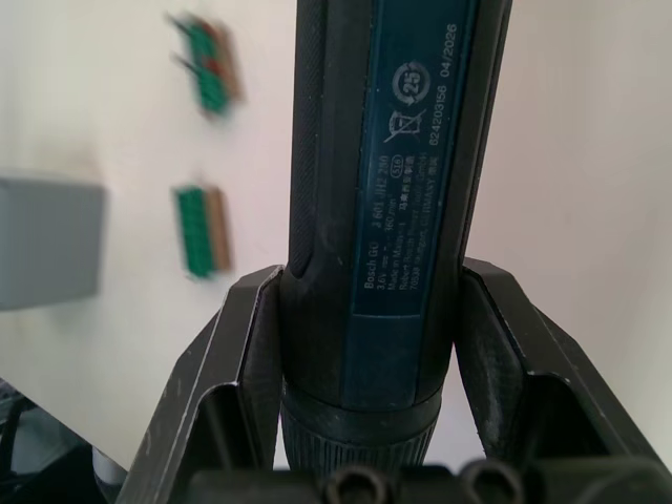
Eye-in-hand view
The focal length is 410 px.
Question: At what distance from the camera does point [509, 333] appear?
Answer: Approx. 6.5cm

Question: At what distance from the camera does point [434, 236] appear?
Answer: Approx. 6.9cm

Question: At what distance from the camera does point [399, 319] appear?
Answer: Approx. 7.4cm

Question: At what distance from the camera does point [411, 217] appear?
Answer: Approx. 6.7cm

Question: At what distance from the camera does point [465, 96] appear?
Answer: Approx. 6.3cm

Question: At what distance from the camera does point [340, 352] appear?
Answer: Approx. 7.7cm

